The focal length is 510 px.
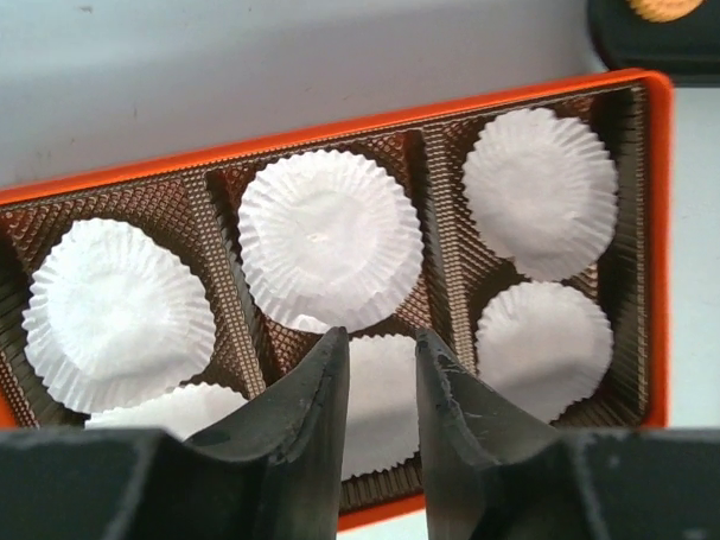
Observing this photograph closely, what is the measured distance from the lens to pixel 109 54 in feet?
0.784

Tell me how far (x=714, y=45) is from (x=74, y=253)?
35.3cm

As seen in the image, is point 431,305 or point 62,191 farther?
point 431,305

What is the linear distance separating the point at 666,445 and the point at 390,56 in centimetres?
25.2

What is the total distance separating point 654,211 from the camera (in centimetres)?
24.3

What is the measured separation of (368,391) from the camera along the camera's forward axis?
289 millimetres

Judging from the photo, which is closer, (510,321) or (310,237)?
(310,237)

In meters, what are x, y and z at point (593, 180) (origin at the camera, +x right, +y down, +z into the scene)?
(0.125, -0.047, 0.265)

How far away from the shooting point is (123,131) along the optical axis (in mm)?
249

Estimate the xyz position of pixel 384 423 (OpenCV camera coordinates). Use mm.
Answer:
(15, 88, 291)

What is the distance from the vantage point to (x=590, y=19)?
254 millimetres

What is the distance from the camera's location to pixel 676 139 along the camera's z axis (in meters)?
0.287

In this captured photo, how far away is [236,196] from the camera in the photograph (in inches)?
9.80

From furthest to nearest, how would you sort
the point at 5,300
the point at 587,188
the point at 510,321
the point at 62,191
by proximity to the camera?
the point at 510,321
the point at 587,188
the point at 5,300
the point at 62,191

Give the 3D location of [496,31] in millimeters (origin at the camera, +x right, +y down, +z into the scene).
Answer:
(70, -121, 256)

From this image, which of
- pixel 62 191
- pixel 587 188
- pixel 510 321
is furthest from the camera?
pixel 510 321

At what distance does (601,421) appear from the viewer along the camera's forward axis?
0.959ft

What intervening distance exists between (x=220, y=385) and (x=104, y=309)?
7.0cm

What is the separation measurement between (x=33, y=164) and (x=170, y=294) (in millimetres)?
87

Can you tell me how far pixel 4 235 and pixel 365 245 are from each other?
0.559ft

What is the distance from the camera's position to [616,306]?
11.26 inches

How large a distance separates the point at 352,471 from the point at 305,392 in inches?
8.51

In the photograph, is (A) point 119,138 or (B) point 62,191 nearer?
(B) point 62,191
